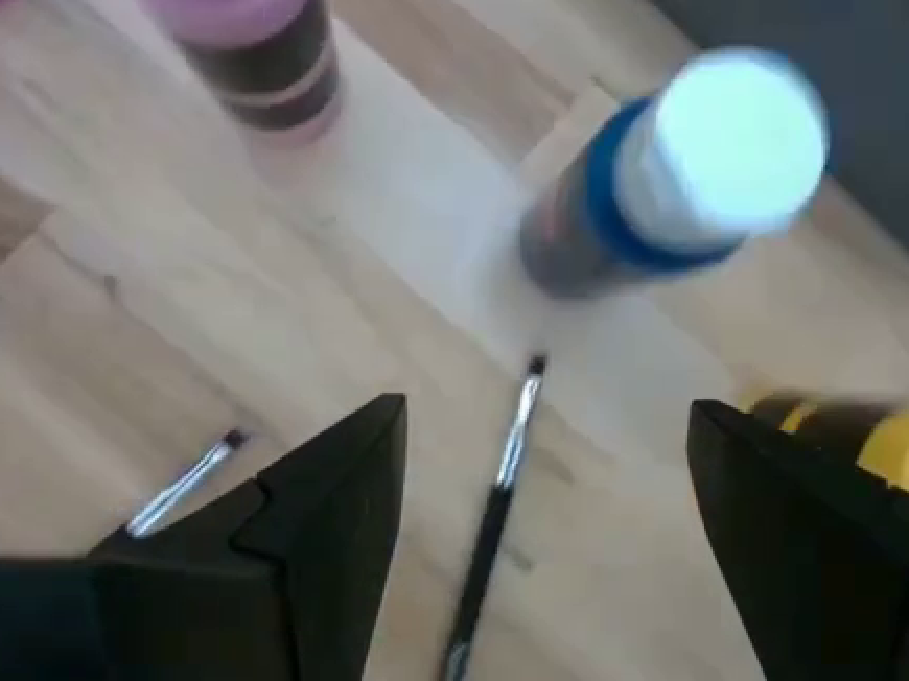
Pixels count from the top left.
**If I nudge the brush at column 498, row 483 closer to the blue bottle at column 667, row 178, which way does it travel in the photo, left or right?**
right

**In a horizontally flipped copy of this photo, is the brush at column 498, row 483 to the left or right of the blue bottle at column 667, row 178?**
right

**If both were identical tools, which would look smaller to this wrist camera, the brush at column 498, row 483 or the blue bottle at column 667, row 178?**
the brush

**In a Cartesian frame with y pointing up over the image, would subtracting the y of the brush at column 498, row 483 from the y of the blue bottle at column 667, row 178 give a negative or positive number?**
positive

